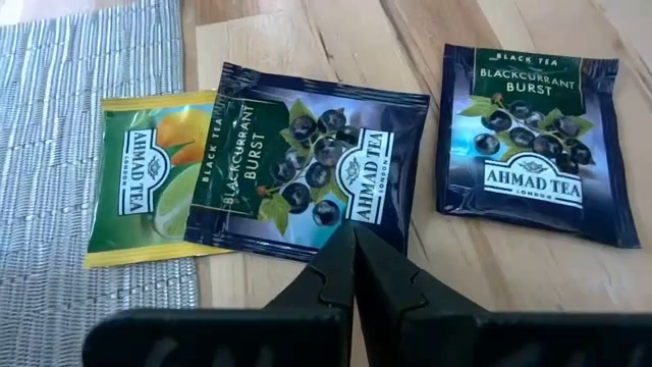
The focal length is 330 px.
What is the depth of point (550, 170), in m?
0.12
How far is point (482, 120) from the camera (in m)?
0.12
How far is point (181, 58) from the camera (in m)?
0.15
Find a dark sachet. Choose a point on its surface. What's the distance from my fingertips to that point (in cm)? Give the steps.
Where the fingertips would meet: at (359, 243), depth: about 11.0 cm
Dark sachet: at (531, 169), depth: about 11.6 cm
Ahead = object depth - fingertip depth = 11.6 - 11.0 = 0.6 cm
Right of the fingertips: about 6.2 cm
Down from the fingertips: about -2.5 cm
Total distance = sqrt(ahead^2 + right^2 + down^2) = sqrt(0.6^2 + 6.2^2 + (-2.5)^2) = 6.7 cm
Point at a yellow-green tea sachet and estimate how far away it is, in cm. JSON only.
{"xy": [155, 125], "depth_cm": 13.5}
